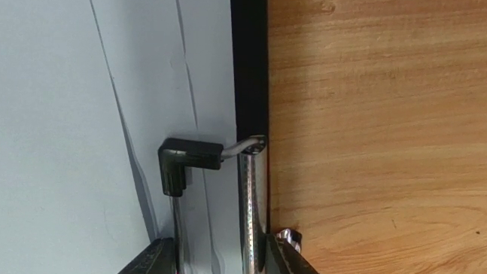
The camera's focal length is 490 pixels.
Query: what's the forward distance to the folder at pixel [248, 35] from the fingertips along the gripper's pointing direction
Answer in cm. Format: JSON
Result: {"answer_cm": 1.4}
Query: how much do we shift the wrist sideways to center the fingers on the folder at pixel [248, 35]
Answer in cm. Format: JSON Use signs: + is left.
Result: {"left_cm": -0.7}
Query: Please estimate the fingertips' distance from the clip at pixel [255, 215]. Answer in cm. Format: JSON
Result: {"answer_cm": 1.9}
